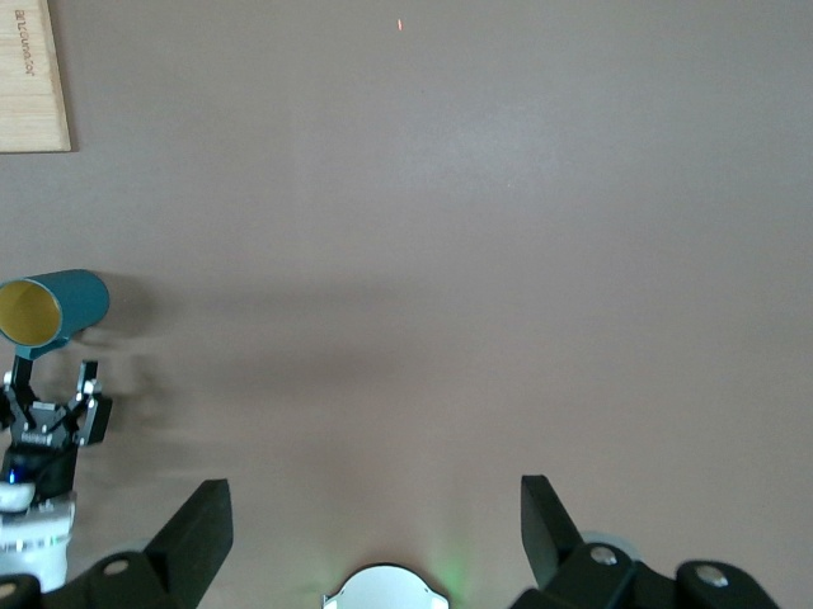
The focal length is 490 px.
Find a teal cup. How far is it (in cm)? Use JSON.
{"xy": [46, 307], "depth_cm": 57.9}
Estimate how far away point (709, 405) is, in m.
0.675
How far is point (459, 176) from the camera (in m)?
0.609
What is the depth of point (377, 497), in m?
0.708
